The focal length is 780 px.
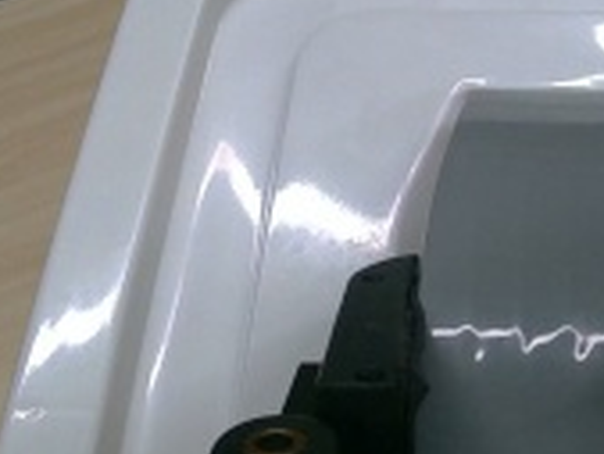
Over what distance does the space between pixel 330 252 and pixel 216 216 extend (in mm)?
25

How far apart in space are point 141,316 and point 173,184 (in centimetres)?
3.3

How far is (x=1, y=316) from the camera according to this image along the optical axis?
32.0cm

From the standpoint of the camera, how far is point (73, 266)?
13.7 cm

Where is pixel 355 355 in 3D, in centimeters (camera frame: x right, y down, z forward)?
(0.6, 1.4, 8.2)

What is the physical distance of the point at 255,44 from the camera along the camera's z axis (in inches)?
7.15

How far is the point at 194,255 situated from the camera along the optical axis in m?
0.15

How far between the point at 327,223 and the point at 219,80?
0.149 feet

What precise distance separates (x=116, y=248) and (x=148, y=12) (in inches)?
2.47

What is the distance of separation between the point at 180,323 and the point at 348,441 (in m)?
0.07

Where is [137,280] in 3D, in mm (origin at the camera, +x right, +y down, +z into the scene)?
(-27, 9, 137)

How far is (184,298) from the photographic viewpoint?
14.5 centimetres

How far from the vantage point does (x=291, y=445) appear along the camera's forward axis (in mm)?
74

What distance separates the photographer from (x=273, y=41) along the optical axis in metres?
0.18

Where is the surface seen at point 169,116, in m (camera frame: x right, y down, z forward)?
(-0.025, -0.021, 0.160)

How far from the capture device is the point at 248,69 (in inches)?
7.02

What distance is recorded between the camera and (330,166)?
0.16 m
